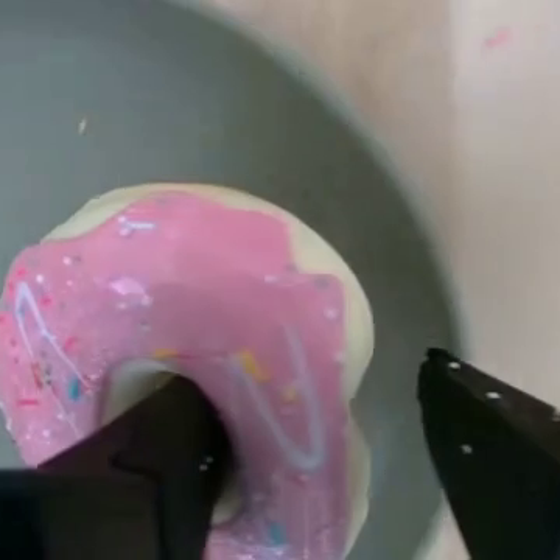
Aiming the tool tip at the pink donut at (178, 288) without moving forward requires 1.0 in to the left and 1.0 in up.
